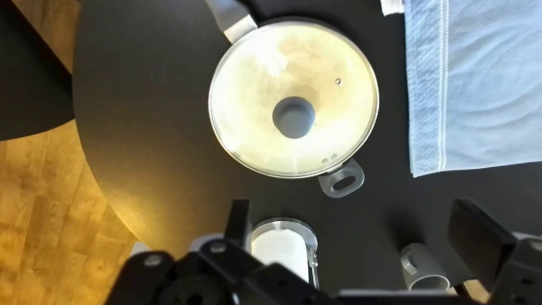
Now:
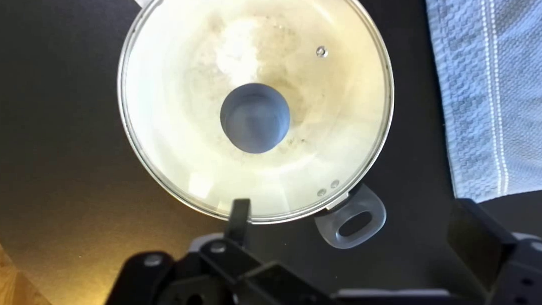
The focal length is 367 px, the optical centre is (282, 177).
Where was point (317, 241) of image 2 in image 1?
[318, 190]
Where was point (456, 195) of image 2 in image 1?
[411, 168]
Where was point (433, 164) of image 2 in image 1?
[398, 147]
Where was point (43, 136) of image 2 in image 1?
[139, 106]
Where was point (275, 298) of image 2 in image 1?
on the gripper
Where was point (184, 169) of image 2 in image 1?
[238, 139]
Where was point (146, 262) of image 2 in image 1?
on the gripper
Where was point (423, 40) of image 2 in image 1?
[401, 71]
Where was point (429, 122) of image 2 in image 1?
[399, 120]
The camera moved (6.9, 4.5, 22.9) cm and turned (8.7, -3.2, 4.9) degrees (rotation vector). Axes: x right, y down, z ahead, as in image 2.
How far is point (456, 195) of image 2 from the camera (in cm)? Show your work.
In image 1: (411, 168)
Lens distortion: small
Without the rotation = (411, 168) rotated by (-8.7, 3.2, -4.9) degrees = (436, 212)
Disparity in x = 436 - 456 = -20 px
Pixels from centre = 436 - 282 = 154 px
Depth = (focal length * move right - pixels from centre * move ahead) / disparity = (367 * 6.9 - 154 * 22.9) / (-20) = (2532.3 - 3526.6) / (-20) = -994.3 / (-20) = 49.7 cm
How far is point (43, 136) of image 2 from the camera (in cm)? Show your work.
In image 1: (139, 106)
Lens distortion: small
Without the rotation = (139, 106) rotated by (-8.7, 3.2, -4.9) degrees = (161, 174)
Disparity in x = 161 - 43 = 118 px
Pixels from centre = 161 - 282 = -121 px
Depth = (focal length * move right - pixels from centre * move ahead) / disparity = (367 * 6.9 - (-121) * 22.9) / 118 = (2532.3 - (-2770.9)) / 118 = 5303.2 / 118 = 44.9 cm
